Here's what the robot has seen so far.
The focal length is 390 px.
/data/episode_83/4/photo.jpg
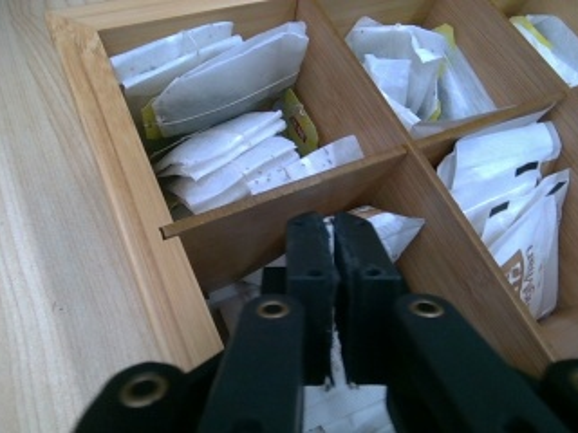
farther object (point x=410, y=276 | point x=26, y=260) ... Point x=26, y=260.
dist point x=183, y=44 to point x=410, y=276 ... 10cm.
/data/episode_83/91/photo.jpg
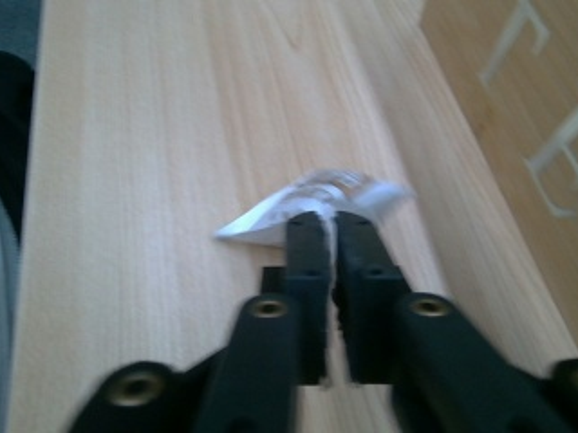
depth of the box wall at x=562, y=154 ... 12cm.
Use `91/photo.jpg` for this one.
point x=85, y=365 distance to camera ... 13cm.
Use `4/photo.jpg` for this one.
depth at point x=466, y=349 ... 6cm.
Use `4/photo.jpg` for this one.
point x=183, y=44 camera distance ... 12cm.
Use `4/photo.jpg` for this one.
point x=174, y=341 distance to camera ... 8cm.
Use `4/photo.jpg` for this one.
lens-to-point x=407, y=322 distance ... 6cm.
